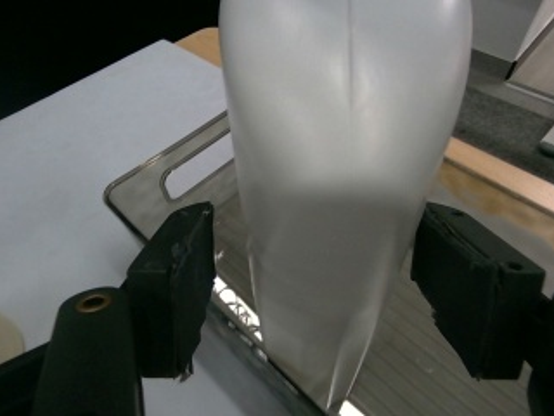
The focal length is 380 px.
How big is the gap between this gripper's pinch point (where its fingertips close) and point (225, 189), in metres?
0.20

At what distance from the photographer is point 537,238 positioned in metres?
0.24

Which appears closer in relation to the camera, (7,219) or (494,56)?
(7,219)

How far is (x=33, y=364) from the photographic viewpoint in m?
0.07

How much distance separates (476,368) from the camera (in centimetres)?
7.4

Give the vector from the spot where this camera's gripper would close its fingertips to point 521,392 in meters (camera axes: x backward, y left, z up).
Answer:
(-0.094, -0.126, -0.096)

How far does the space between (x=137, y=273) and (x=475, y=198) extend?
0.25 meters

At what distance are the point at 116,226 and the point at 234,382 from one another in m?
0.15

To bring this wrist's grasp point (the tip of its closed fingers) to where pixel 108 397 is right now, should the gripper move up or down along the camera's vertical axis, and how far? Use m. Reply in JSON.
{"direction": "down", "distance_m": 0.018}

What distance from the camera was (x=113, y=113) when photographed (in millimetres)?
381

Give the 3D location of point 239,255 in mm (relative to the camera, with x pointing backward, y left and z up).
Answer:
(-268, 26, -34)

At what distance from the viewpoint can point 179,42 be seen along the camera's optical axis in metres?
0.49

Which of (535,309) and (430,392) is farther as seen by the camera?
(430,392)

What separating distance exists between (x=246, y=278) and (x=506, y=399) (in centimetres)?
16.7

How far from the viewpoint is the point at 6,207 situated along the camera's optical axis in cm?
31.3

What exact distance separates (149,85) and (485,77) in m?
1.46

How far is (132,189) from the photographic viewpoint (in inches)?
8.75

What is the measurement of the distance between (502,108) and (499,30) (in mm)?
304

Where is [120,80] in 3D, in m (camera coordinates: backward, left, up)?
(-0.416, 0.173, 0.141)

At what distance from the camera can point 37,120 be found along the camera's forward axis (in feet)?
1.25

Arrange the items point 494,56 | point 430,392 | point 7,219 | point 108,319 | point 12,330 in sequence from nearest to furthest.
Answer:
point 108,319, point 430,392, point 12,330, point 7,219, point 494,56

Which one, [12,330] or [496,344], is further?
[12,330]

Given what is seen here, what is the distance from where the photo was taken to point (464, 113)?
1332mm

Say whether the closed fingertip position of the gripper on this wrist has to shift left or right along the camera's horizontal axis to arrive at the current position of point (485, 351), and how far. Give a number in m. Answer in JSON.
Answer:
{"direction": "right", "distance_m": 0.030}

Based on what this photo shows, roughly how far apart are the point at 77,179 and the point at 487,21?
1.57 m

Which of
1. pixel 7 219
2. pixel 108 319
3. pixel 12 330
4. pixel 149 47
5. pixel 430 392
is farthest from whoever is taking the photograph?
pixel 149 47

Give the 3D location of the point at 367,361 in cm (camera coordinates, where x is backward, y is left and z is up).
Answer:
(-22.1, -5.4, -9.1)
